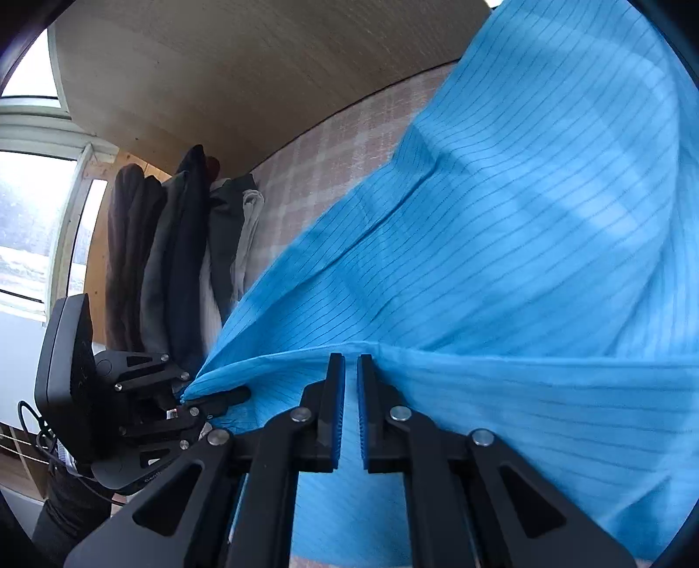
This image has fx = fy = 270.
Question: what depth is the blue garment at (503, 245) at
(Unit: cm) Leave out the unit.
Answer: 9.4

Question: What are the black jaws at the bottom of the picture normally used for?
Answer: Gripping and holding objects

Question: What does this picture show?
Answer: A robot's wrist camera looks past its black gripper at a striped blue cloth on a checked surface, with another gripper holding the cloth's edge and a stack of dark folded fabric near some windows.

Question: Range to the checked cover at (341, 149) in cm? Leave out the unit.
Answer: 19.3

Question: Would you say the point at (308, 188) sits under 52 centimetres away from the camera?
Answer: yes

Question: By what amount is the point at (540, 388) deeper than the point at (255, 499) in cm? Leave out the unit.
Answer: 2.7

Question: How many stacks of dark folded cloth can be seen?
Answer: There is one stack of dark folded cloth.

